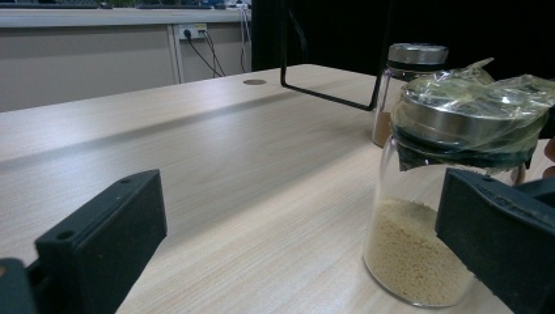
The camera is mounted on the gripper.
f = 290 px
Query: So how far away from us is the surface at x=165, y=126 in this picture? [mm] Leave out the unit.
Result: 375
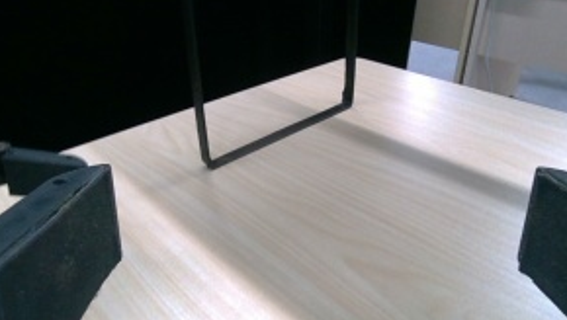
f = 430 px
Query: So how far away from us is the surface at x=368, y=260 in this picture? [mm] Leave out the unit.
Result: 280
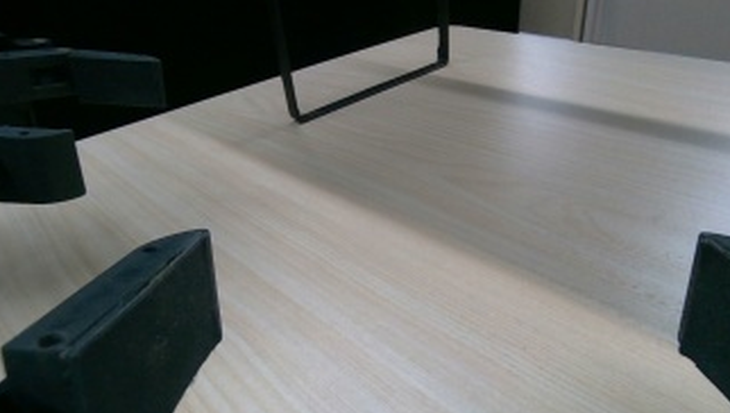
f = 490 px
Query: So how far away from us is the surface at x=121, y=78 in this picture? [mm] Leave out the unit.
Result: 242
